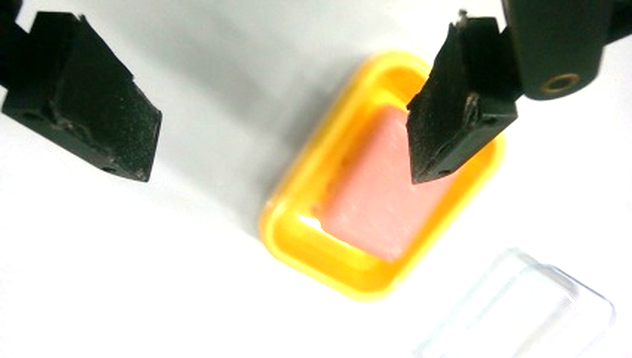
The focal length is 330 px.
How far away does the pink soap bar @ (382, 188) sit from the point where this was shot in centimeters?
approx. 17 centimetres
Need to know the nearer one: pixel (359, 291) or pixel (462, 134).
pixel (462, 134)
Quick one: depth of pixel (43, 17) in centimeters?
approx. 7 centimetres
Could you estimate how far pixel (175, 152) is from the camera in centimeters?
approx. 20 centimetres
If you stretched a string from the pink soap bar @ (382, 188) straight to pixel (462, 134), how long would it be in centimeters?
approx. 10 centimetres
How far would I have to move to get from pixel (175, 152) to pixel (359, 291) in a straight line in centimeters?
approx. 14 centimetres
